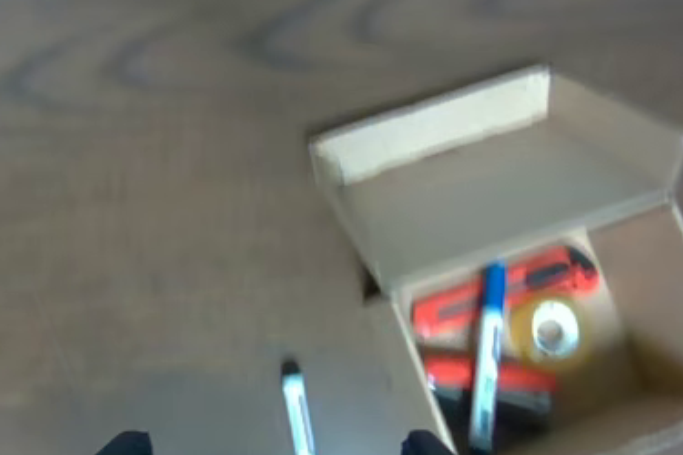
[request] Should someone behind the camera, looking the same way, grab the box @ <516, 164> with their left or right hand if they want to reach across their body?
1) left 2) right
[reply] 1
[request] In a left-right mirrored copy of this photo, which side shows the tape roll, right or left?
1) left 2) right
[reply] 1
